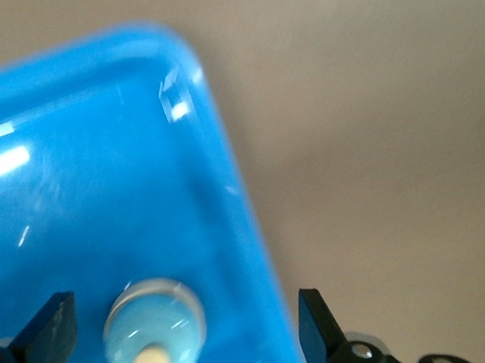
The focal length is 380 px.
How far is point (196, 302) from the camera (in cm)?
24.6
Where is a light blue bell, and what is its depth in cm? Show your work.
Location: (154, 335)
Edges: (104, 341), (206, 327)
Span in pixels = √((206 - 104)² + (341 - 327)²) = 103 px
True span ≈ 6.3 cm
Distance from the camera = focal length × true span / span in pixels = 380 × 6.3 / 103 = 23.2 cm
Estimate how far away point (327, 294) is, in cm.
26.5
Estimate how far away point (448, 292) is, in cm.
27.3
